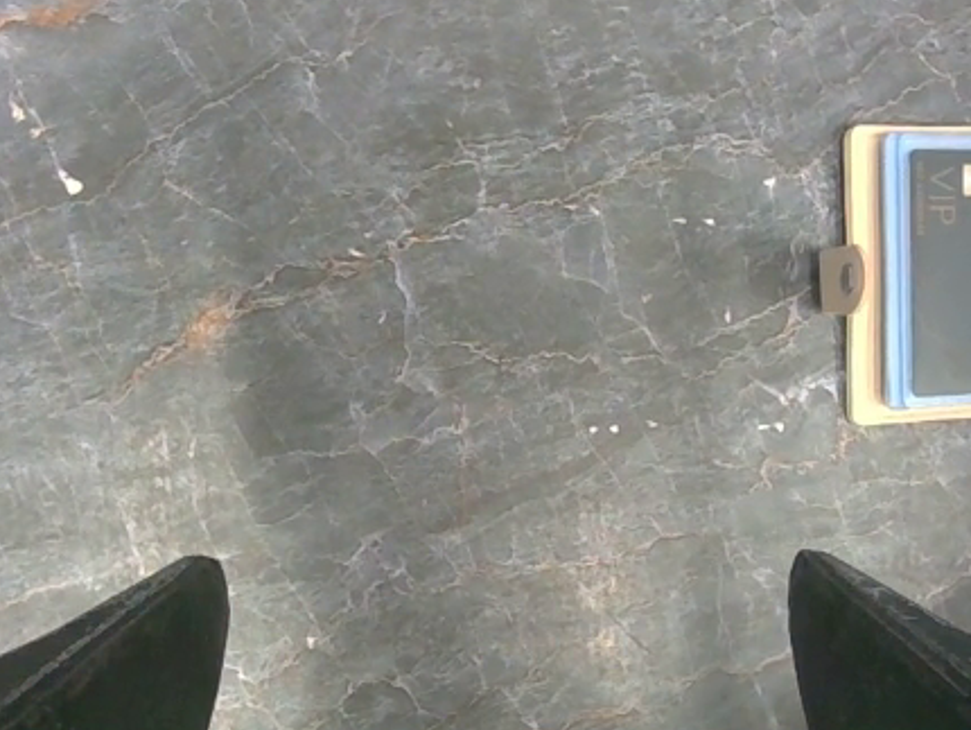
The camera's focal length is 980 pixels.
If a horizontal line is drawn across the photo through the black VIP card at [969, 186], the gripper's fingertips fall below it.
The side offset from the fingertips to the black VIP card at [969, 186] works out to 6 in to the right.
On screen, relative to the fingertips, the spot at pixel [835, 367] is higher.
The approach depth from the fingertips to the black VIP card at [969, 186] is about 8 in.
